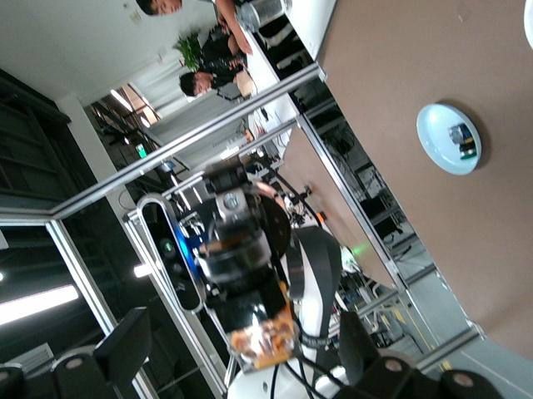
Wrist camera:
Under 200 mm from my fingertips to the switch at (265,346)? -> Yes.
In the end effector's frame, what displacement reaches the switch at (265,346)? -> Right: 9 mm / down: 61 mm / forward: 75 mm.
